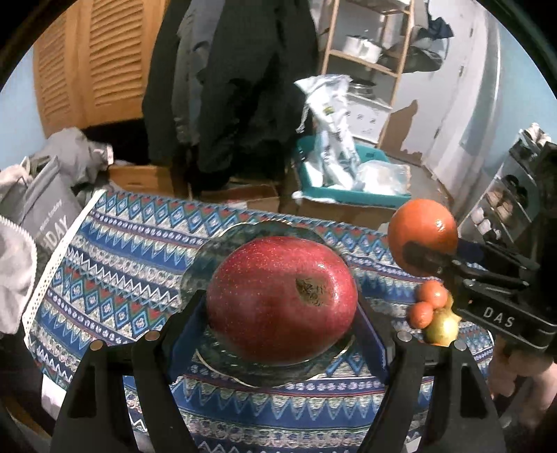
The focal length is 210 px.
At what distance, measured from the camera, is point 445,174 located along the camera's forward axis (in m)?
1.366

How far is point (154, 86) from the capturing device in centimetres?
40.1

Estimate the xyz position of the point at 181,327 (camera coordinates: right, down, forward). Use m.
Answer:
(-0.039, 0.038, 0.075)

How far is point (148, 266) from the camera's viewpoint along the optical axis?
312mm

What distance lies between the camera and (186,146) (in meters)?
0.547

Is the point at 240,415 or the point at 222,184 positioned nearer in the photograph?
the point at 240,415

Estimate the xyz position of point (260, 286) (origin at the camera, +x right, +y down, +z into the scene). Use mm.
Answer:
(-6, 20, 81)

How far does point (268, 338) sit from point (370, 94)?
944mm

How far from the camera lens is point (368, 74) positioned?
2.447 ft

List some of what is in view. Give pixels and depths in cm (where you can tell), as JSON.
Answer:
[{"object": "tablecloth", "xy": [122, 265], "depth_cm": 30.1}, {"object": "clear glass plate", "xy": [258, 229]}, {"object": "big red pomegranate", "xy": [282, 296], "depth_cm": 8.0}, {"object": "dark coat", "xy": [240, 86], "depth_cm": 40.6}]

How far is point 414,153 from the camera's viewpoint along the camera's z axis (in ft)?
5.059

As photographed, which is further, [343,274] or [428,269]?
[428,269]

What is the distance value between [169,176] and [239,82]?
469 millimetres

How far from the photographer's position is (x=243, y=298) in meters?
0.081

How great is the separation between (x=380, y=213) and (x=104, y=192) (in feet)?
2.476

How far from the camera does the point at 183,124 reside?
0.487 m

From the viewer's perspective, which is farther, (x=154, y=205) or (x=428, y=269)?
(x=154, y=205)

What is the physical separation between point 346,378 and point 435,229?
0.217 m
